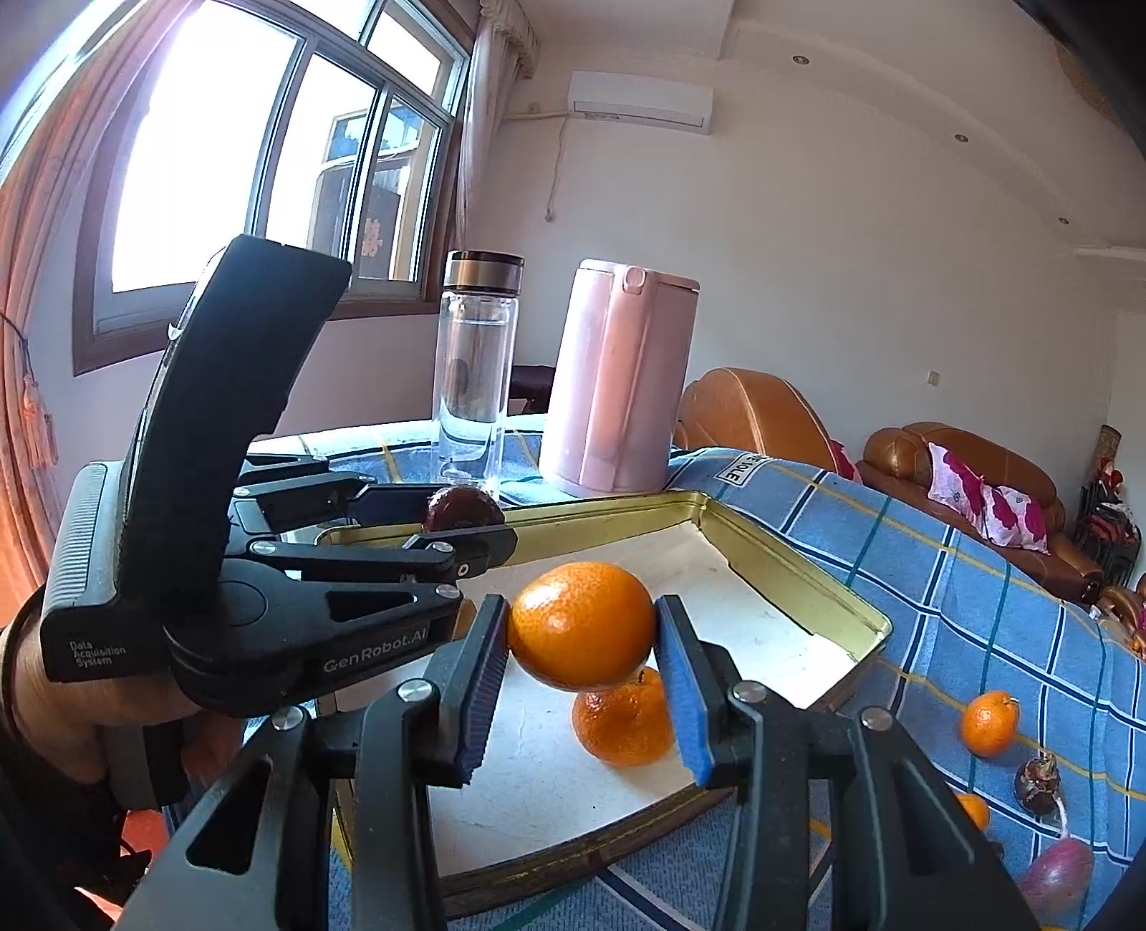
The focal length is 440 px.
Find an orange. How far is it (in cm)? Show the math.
Location: (582, 625)
Edge pixels: (508, 626), (655, 626)
Size in pixels = 655 - 508 = 147 px
True size ≈ 3.7 cm
Depth = focal length · true size / size in pixels = 440 · 3.7 / 147 = 11.1 cm
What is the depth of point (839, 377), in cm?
220.4
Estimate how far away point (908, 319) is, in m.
1.961
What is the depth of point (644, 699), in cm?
16.0
